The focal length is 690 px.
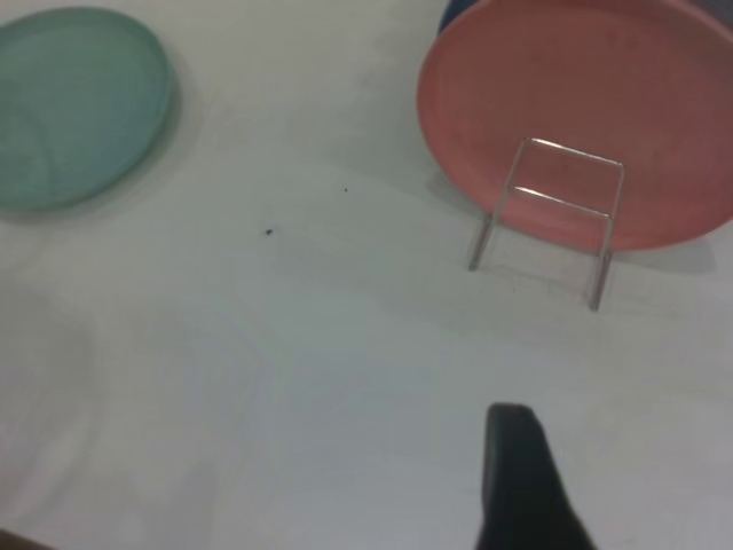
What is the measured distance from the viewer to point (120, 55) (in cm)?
62.3

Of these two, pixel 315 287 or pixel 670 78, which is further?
pixel 315 287

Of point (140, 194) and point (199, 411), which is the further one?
point (140, 194)

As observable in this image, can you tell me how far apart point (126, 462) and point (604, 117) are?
0.372 metres

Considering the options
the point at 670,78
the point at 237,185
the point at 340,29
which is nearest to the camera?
the point at 670,78

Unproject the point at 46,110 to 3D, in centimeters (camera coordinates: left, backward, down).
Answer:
(26.9, -60.2, -14.6)

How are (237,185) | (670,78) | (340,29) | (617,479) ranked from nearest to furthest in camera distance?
1. (670,78)
2. (617,479)
3. (237,185)
4. (340,29)

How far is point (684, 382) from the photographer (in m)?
0.447

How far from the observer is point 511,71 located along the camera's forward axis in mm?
425

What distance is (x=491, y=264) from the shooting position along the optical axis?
498 millimetres

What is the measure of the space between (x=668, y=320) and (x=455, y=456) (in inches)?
6.71

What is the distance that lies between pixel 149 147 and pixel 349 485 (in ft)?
1.055

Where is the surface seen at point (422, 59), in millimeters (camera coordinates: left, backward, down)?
(-52, -594, -188)

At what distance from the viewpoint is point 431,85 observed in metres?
0.446

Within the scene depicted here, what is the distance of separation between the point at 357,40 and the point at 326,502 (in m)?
0.390

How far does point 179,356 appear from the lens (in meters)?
0.488

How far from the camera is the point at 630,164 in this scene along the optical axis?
0.442 meters

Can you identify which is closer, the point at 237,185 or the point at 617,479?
the point at 617,479

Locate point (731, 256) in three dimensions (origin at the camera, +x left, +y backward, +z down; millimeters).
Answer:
(-255, -485, -17)

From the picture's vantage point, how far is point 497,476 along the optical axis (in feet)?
0.325

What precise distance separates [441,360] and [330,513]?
12.2 cm

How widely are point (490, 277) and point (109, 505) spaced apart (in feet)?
0.963

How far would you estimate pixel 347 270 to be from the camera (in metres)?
0.507
